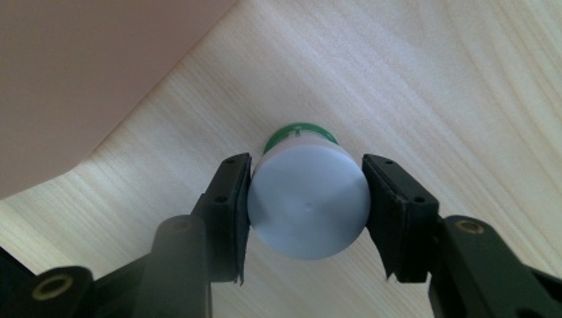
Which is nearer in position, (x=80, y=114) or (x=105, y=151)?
(x=80, y=114)

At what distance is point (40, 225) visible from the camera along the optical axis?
16.3 cm

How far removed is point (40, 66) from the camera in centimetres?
6.3

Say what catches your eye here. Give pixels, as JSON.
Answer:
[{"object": "green band", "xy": [301, 129]}]

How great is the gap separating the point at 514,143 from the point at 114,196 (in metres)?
0.21

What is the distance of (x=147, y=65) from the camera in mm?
107

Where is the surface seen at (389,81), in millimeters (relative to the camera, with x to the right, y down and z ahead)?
(50, -36, 133)

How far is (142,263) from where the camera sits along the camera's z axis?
0.07m

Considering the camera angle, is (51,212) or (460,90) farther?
(51,212)

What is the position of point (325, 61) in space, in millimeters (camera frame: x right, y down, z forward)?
(21, -45, 132)

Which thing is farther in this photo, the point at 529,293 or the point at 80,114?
the point at 80,114

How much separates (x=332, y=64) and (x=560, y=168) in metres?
0.12

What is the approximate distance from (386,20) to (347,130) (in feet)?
0.17

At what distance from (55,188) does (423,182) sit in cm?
19.5

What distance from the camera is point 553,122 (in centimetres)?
13.6

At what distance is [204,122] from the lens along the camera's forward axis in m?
0.14

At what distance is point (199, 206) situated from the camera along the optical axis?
0.07 m

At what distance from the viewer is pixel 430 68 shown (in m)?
0.13
